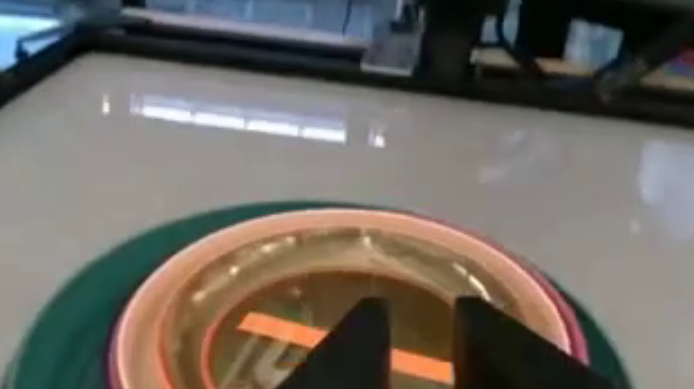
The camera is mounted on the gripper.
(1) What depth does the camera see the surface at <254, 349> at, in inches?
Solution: ~12.3 in
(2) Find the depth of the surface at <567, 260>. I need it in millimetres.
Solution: ~457 mm
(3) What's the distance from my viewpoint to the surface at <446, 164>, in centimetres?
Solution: ~56.5 cm
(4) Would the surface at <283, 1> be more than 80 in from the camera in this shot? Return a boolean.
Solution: true
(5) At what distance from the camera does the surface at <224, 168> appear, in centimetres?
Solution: ~52.6 cm
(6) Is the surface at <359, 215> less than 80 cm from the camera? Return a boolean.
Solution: true
